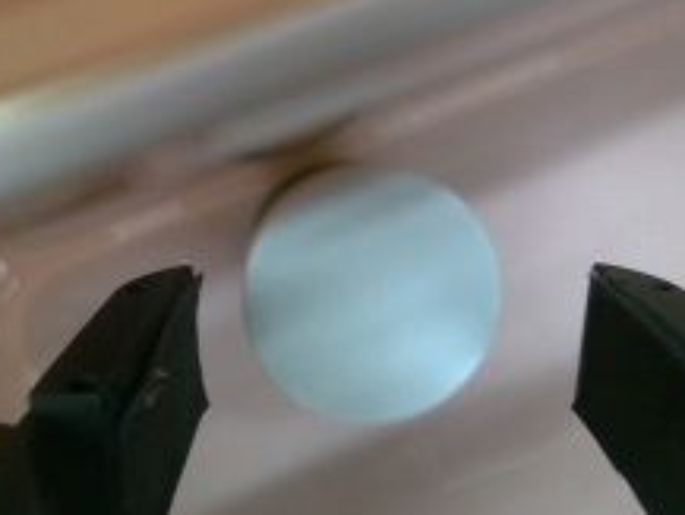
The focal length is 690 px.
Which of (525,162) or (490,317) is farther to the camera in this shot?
(525,162)

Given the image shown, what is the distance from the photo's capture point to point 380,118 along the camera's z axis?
155 mm

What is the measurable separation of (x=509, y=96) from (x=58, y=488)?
0.13 meters

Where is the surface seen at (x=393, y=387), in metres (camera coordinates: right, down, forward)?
(0.007, 0.018, 0.097)

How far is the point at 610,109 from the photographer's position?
16.1 centimetres

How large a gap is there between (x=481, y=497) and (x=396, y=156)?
0.286 ft

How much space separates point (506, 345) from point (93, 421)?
11.9 cm

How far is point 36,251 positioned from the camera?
0.487ft

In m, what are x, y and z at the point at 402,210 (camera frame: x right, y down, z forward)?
(0.008, -0.006, 0.094)

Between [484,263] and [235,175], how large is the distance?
0.07 metres

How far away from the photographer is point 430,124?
157 mm

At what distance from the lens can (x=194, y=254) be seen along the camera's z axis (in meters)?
0.15

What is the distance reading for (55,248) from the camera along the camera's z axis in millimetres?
149

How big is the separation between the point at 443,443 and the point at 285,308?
90mm

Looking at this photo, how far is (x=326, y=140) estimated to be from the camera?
154 mm

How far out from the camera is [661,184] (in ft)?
0.54

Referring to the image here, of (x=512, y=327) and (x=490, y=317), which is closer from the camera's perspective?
(x=490, y=317)

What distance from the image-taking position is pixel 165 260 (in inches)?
6.04

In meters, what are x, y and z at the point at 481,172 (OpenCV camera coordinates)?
(0.032, -0.020, 0.160)

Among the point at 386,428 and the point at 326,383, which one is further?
the point at 386,428
